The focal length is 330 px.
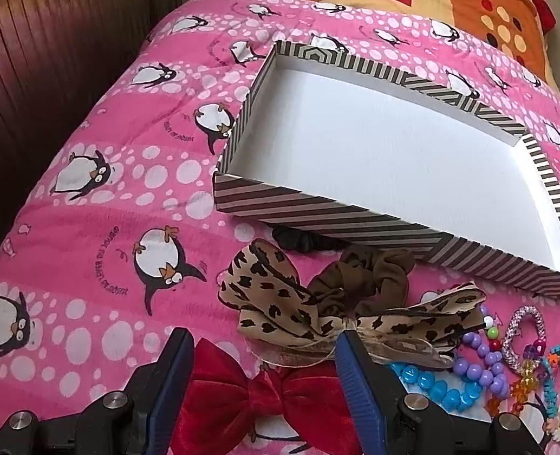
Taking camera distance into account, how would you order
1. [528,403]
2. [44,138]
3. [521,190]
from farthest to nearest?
1. [44,138]
2. [521,190]
3. [528,403]

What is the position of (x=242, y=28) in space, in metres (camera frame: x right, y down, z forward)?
(-0.045, -0.263, 0.383)

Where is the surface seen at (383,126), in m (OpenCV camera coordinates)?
(0.103, -0.101, 0.311)

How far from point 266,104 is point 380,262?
0.189 meters

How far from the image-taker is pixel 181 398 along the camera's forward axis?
8.9 cm

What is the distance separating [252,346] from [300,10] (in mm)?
493

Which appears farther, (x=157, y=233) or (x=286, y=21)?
(x=286, y=21)

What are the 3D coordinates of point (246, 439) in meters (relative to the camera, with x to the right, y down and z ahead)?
(-0.017, 0.111, 0.151)

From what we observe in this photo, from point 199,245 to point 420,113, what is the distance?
0.284 metres

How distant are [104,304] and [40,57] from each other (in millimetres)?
357

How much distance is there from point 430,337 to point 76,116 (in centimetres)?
54.0

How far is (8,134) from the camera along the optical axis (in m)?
0.291

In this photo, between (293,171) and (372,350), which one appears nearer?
(372,350)

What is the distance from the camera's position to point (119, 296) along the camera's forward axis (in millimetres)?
185

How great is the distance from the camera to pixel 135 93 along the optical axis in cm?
28.7

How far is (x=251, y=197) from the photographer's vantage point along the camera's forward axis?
0.660ft

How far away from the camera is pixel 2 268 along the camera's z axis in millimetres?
182

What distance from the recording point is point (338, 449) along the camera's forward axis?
4.72 inches

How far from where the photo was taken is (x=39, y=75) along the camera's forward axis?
0.316 metres

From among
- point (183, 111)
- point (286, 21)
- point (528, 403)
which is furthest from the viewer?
point (286, 21)

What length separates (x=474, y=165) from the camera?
0.307 m

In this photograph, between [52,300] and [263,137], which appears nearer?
[52,300]

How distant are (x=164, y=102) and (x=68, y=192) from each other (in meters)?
0.123
